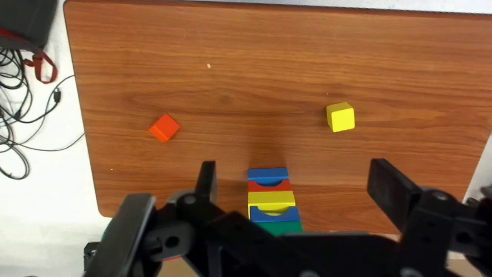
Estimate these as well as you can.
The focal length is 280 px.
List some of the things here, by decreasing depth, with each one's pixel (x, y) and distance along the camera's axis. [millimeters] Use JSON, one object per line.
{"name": "red strap", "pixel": [36, 62], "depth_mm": 1155}
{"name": "black bag", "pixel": [31, 20], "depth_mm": 1025}
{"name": "blue arch block", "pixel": [261, 176], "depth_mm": 421}
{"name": "red arch block", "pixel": [285, 185], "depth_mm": 398}
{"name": "yellow cube", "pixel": [340, 116], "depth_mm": 375}
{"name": "yellow arch block", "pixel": [268, 202], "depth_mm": 364}
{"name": "blue arch block", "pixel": [292, 214], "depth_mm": 343}

